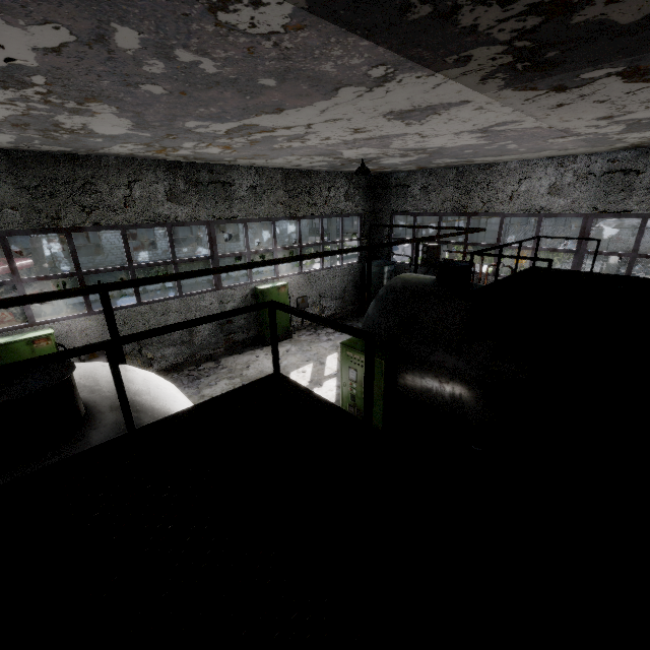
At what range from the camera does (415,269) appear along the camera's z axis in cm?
1004

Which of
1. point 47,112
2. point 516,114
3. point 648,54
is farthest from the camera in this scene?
point 516,114

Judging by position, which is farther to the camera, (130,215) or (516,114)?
(130,215)

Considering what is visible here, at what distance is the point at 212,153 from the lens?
29.4 ft

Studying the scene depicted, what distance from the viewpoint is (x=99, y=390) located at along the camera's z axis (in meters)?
3.59

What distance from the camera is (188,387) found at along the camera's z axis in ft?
34.8

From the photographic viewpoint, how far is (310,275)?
15.0 meters

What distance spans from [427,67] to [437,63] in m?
0.13

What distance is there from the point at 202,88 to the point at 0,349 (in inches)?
333

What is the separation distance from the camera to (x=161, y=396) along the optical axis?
3.99 meters

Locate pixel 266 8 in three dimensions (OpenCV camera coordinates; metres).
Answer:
(-0.43, -2.34, 2.41)

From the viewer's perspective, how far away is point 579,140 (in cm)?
809

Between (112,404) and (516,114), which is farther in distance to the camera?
(516,114)

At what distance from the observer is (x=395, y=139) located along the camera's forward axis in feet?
24.6

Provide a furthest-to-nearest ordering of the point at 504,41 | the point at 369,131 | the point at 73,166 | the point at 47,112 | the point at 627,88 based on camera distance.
the point at 73,166, the point at 369,131, the point at 47,112, the point at 627,88, the point at 504,41

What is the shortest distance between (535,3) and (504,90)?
219 cm

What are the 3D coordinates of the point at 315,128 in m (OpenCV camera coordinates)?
(-0.18, -3.76, 6.22)

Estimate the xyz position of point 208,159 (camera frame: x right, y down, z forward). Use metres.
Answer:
(-3.61, -5.13, 10.10)

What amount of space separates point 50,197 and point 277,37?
28.5 ft

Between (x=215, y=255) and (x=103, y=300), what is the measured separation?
7.50 metres

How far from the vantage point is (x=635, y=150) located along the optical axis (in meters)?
9.66

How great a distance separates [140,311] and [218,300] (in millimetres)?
2658
